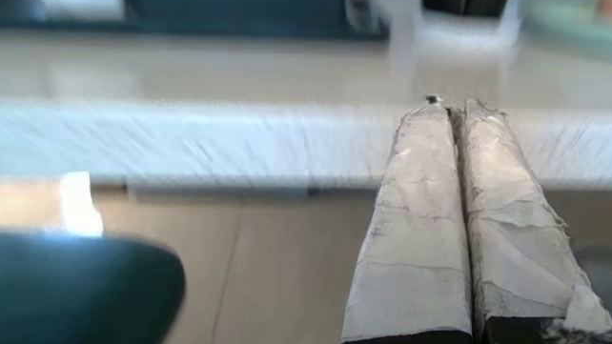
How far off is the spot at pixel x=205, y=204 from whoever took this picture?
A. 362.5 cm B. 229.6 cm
B
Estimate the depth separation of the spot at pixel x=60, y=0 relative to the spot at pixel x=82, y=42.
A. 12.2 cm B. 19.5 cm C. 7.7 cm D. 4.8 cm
A
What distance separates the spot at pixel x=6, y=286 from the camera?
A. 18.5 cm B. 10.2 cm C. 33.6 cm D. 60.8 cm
D
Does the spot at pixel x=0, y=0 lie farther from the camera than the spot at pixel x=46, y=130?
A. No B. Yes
B
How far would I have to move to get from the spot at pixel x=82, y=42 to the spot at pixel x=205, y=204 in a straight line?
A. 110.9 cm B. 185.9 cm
B
